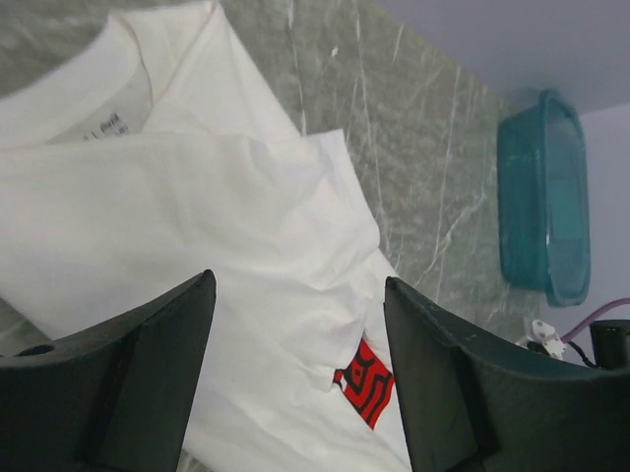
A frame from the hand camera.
<question>What's the camera depth reading for point (101, 39)?</question>
<answer>That's 25.2 cm.</answer>
<question>What's the camera depth reading for point (298, 78)?</question>
<answer>That's 36.7 cm.</answer>
<question>What's the camera depth reading for point (36, 72)?</question>
<answer>That's 22.7 cm.</answer>
<question>What's the camera depth reading for point (143, 448)?</question>
<answer>That's 9.0 cm.</answer>
<question>What's the camera depth reading for point (229, 18)?</question>
<answer>That's 31.9 cm.</answer>
<question>What's the camera depth reading for point (206, 50)?</question>
<answer>That's 30.2 cm.</answer>
<question>Depth reading at point (296, 183)?</question>
<answer>Estimated at 34.8 cm.</answer>
